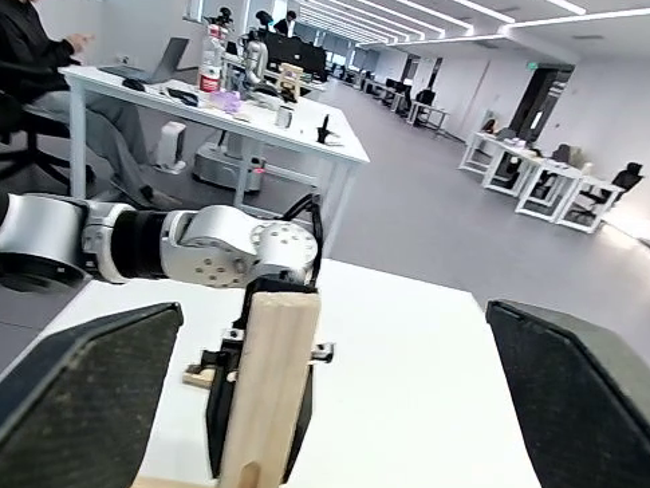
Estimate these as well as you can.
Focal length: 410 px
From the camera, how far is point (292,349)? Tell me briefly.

The depth of point (292,349) is 22.9 cm.

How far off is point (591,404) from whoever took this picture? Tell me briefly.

The camera depth at point (591,404) is 5.8 cm.

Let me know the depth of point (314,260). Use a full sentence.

The distance between the camera and point (314,260) comes out to 35.5 cm.

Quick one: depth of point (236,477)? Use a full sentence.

From where the picture was taken, point (236,477) is about 23.2 cm away.

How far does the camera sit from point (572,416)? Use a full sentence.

From the viewpoint of this photo, point (572,416) is 6.1 cm away.

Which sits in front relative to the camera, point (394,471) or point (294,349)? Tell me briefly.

Depth-wise, of point (394,471) and point (294,349), the nearer is point (294,349).

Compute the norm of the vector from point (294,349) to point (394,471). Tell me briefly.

distance from point (294,349) to point (394,471) is roughly 29.2 cm

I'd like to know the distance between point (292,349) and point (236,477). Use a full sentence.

The real-world distance between point (292,349) and point (236,477) is approximately 8.7 cm.

